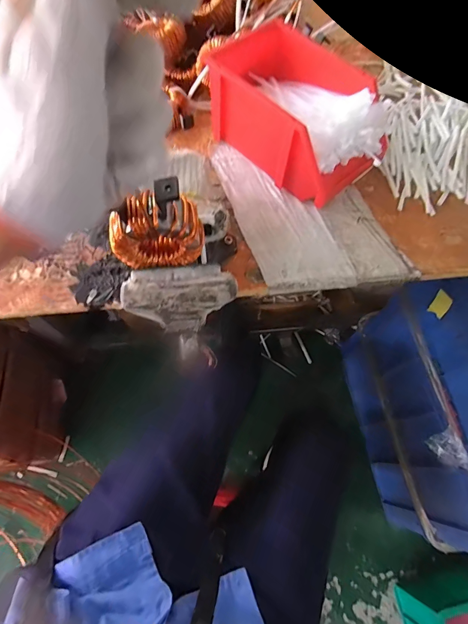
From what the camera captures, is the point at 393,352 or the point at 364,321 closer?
the point at 393,352

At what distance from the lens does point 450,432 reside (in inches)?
25.23

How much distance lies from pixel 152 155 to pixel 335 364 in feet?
3.546

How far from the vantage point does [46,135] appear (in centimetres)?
14.5

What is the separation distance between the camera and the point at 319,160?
0.431m

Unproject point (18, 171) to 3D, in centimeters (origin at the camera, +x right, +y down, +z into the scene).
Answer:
(-9.6, -6.2, 15.1)

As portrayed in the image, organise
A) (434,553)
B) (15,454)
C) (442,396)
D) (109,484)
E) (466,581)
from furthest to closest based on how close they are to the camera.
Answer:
1. (434,553)
2. (466,581)
3. (15,454)
4. (442,396)
5. (109,484)

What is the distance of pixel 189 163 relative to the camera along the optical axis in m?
0.379

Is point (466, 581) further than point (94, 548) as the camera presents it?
Yes

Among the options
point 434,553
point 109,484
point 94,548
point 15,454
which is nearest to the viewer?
point 94,548

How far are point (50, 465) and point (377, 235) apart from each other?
110.3 cm

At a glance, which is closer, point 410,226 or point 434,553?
point 410,226

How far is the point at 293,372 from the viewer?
3.877 ft

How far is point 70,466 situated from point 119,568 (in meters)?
0.748

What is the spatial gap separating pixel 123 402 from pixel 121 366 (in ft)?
0.390

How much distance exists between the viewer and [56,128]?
145mm

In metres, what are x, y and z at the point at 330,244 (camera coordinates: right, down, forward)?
(0.136, -0.095, 0.480)

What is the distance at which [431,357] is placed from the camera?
2.288ft

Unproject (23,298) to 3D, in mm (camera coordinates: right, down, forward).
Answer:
(-269, -17, 434)

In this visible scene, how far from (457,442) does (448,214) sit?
1.369 ft

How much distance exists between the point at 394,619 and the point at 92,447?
3.247ft

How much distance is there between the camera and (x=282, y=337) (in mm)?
1245

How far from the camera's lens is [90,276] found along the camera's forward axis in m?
0.449
